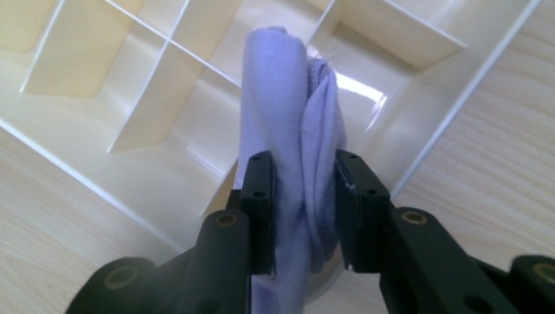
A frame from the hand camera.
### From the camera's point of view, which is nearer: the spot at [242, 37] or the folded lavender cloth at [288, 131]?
The folded lavender cloth at [288, 131]

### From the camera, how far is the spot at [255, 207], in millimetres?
73mm

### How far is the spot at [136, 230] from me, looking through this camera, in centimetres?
20.0cm

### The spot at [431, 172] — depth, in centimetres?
16.9cm

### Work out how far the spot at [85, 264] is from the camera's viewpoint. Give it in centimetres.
20.9cm

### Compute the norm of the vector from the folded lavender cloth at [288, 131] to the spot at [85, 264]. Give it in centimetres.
20.5cm

